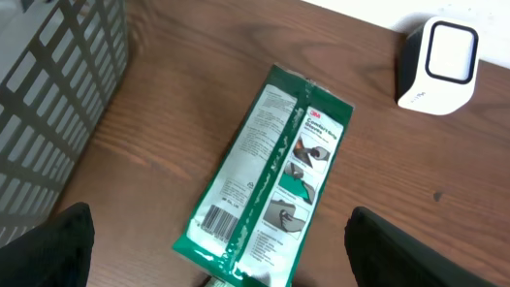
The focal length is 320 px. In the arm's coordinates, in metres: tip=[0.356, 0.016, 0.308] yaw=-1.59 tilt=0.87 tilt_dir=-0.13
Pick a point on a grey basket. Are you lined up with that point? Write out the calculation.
Grey basket: at (10, 121)
Where the gripper would land if it went straight down: (185, 239)
Gap right in the picture ≈ -0.119 m
Gap up in the picture ≈ 0.063 m
Picture right, in the arm's axes = (cos(yaw), sin(yaw)) = (cos(-1.59), sin(-1.59)) = (-0.019, -1.000)
Picture up, in the arm's axes = (-sin(yaw), cos(yaw)) = (1.000, -0.019)
Move = gap right × picture right + gap up × picture up = -0.119 × (-0.019, -1.000) + 0.063 × (1.000, -0.019) = (0.065, 0.118) m
Goal = tip + move = (0.356, 0.016) + (0.065, 0.118) = (0.421, 0.134) m
Distance to move = √(0.065² + 0.118²) = 0.135 m
Lined up (within 0.02 m)? 0.135 ≥ 0.02, so no
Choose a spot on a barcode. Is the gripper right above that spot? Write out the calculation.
Barcode: at (218, 224)
Where the gripper would land if it went straight down: (185, 239)
Gap right in the picture ≈ 0.037 m
Gap up in the picture ≈ 0.017 m
Picture right, in the arm's axes = (cos(yaw), sin(yaw)) = (cos(-1.59), sin(-1.59)) = (-0.019, -1.000)
Picture up, in the arm's axes = (-sin(yaw), cos(yaw)) = (1.000, -0.019)
Move = gap right × picture right + gap up × picture up = 0.037 × (-0.019, -1.000) + 0.017 × (1.000, -0.019) = (0.016, -0.037) m
Goal = tip + move = (0.356, 0.016) + (0.016, -0.037) = (0.372, -0.021) m
Distance to move = √(0.016² + (-0.037)²) = 0.040 m
Lined up (within 0.02 m)? 0.040 ≥ 0.02, so no
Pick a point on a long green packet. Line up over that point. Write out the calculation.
Long green packet: at (242, 238)
Where the gripper would land if it went straight down: (185, 239)
Gap right in the picture ≈ 0.065 m
Gap up in the picture ≈ 0.003 m
Picture right, in the arm's axes = (cos(yaw), sin(yaw)) = (cos(-1.59), sin(-1.59)) = (-0.019, -1.000)
Picture up, in the arm's axes = (-sin(yaw), cos(yaw)) = (1.000, -0.019)
Move = gap right × picture right + gap up × picture up = 0.065 × (-0.019, -1.000) + 0.003 × (1.000, -0.019) = (0.002, -0.065) m
Goal = tip + move = (0.356, 0.016) + (0.002, -0.065) = (0.358, -0.049) m
Distance to move = √(0.002² + (-0.065)²) = 0.065 m
Lined up before moving (within 0.02 m)? 0.065 ≥ 0.02, so no
